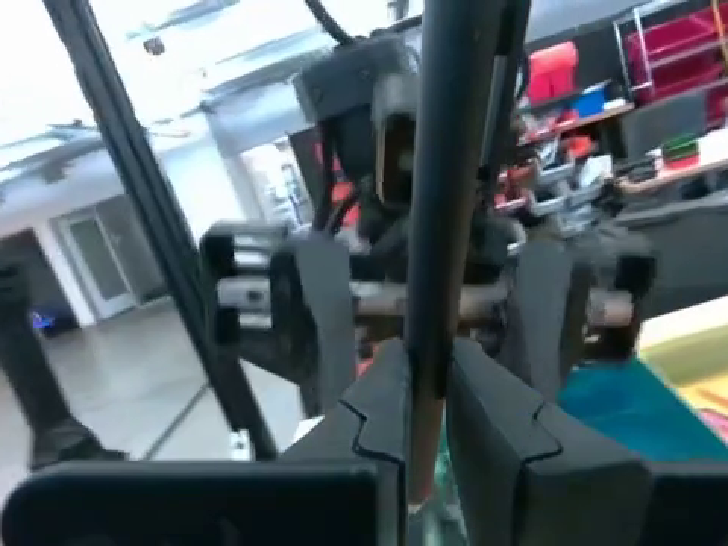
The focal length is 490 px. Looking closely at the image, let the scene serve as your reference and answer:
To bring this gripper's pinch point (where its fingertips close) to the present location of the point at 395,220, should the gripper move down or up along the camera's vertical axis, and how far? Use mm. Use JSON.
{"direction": "up", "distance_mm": 43}

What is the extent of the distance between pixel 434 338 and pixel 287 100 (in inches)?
199.59

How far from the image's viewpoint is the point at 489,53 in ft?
0.23

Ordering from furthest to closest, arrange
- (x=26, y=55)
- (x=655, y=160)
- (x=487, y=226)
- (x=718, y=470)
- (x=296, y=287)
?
(x=26, y=55) > (x=655, y=160) > (x=487, y=226) > (x=296, y=287) > (x=718, y=470)

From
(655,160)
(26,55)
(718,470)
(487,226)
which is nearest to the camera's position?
(718,470)

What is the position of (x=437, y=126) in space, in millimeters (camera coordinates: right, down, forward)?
(11, -23, 76)

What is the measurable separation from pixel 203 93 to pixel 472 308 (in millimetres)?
5065

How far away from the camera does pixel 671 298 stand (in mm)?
1800

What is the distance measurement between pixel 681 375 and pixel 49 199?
550.5cm

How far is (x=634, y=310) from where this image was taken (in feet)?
0.66

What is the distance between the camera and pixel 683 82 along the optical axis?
3801mm

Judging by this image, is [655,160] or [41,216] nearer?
[655,160]

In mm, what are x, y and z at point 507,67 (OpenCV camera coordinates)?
(60, -86, 204)

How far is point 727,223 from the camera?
1.67 m

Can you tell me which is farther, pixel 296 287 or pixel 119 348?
pixel 119 348

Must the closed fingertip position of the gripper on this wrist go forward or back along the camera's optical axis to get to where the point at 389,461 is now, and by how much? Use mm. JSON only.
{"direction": "back", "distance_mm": 52}

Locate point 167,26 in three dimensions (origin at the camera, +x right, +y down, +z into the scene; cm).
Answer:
(-151.5, -190.3, 381.7)

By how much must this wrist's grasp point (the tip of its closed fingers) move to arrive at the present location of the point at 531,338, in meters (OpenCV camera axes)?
(0.040, 0.002, 0.046)

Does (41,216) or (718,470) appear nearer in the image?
(718,470)

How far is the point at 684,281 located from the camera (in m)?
1.76

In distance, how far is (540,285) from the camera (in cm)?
17.7

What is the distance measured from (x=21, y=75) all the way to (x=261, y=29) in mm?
1876

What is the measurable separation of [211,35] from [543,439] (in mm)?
4646

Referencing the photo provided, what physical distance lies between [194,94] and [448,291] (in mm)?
5149

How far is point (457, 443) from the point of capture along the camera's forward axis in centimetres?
8.6

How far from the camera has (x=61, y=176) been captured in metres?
4.81

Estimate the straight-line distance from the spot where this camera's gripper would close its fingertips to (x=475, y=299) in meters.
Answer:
0.09
